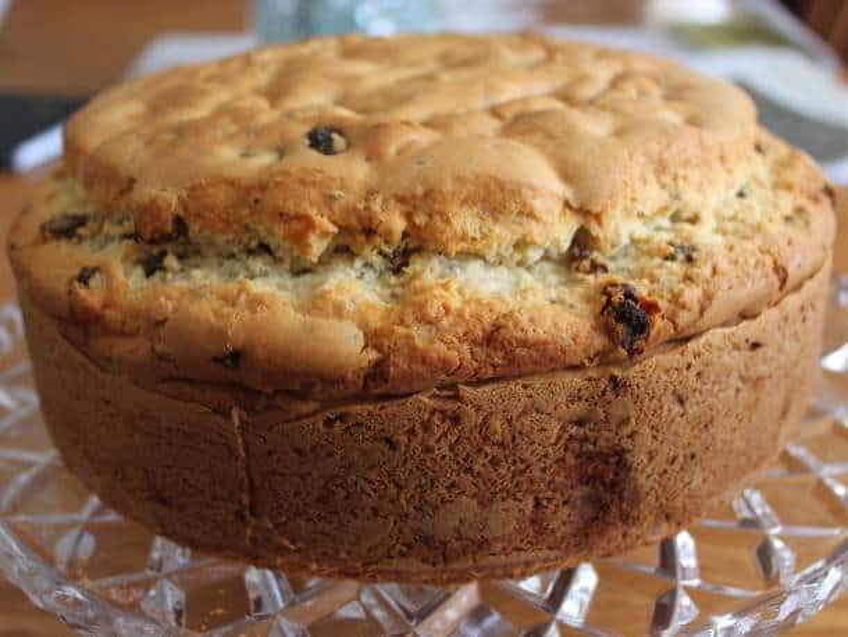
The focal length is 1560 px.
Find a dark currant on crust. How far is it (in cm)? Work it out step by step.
Pixel: (629, 316)
Edges: (616, 284), (641, 352)
Span in pixels = √((641 - 616)² + (352 - 284)²) = 72 px
Real span ≈ 1.7 cm
Distance from the camera = focal length × real span / span in pixels = 1560 × 1.7 / 72 = 36.8 cm
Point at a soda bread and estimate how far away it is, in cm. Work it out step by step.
Pixel: (421, 301)
Edges: (27, 312), (822, 289)
Span in pixels = √((822 - 27)² + (312 - 289)²) = 795 px
Real span ≈ 19.9 cm
Distance from the camera = focal length × real span / span in pixels = 1560 × 19.9 / 795 = 39.0 cm
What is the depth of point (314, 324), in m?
0.37
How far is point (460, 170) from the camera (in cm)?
38.5
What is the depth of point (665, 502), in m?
0.40
